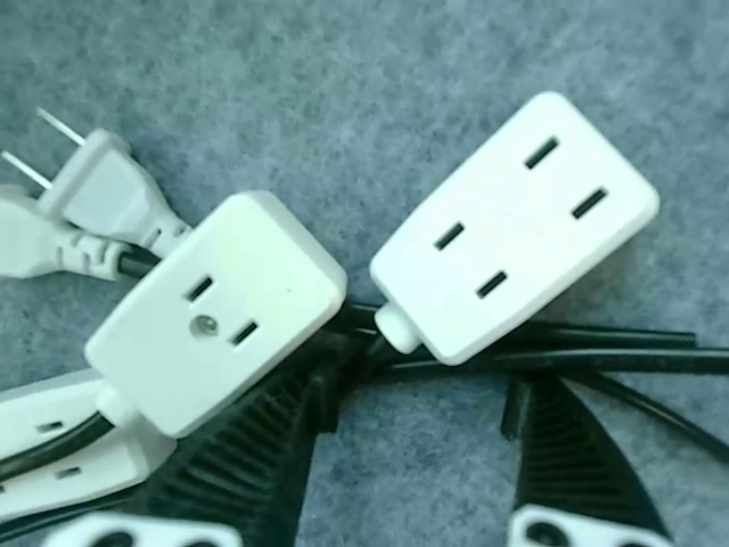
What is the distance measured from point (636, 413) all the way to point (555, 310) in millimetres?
38

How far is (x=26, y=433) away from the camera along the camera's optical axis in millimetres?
141

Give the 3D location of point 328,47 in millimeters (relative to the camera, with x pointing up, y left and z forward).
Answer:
(66, 14, 150)

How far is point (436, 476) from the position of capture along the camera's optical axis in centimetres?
16.7

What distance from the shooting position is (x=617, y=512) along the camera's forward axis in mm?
81

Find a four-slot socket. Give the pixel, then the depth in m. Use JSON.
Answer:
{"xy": [518, 222], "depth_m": 0.111}

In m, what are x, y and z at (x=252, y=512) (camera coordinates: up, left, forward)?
(-0.038, 0.020, 0.083)

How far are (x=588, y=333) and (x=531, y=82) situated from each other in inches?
2.73

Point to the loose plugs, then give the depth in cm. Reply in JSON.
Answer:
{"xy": [97, 188], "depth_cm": 15.8}

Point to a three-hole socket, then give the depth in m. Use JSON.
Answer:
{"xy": [218, 307], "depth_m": 0.123}

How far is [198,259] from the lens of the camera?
0.401ft

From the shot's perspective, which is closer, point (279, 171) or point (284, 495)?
point (284, 495)

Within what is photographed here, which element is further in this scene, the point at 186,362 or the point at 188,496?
the point at 186,362

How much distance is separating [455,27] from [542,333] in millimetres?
86

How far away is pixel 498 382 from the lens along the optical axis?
15.7 centimetres

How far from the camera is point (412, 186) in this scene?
0.497 feet

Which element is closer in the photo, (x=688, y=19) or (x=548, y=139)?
(x=548, y=139)

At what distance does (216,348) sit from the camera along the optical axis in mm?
126

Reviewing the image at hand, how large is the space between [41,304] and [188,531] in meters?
0.15

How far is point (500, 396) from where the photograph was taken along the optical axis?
158 mm
